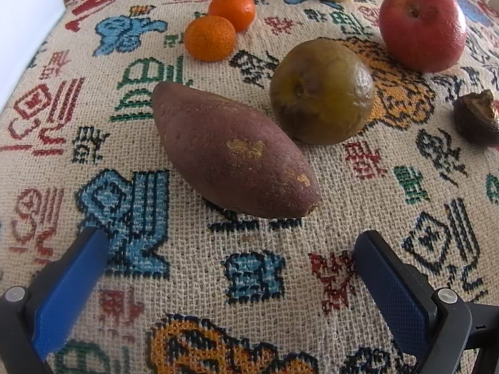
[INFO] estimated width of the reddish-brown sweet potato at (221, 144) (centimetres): 3.7
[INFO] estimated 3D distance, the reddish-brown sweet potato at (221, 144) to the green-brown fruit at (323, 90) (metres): 0.049
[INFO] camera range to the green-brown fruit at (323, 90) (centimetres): 11.4
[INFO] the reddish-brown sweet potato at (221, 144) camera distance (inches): 3.9
